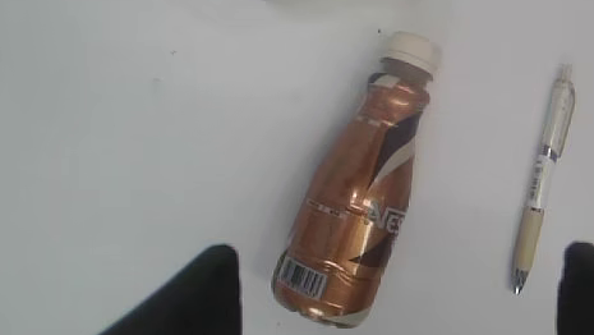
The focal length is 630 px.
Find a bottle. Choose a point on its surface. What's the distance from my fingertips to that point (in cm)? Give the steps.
Where the fingertips would meet: at (401, 289), depth: about 12.0 cm
Bottle: at (332, 262), depth: about 32.9 cm
Forward = object depth - fingertip depth = 32.9 - 12.0 = 20.9 cm
Right of the fingertips: about -3.2 cm
Down from the fingertips: about 4.1 cm
Distance = sqrt(forward^2 + right^2 + down^2) = sqrt(20.9^2 + (-3.2)^2 + 4.1^2) = 21.5 cm
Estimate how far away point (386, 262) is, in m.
0.35
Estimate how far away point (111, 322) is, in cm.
36.6
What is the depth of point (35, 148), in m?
0.36
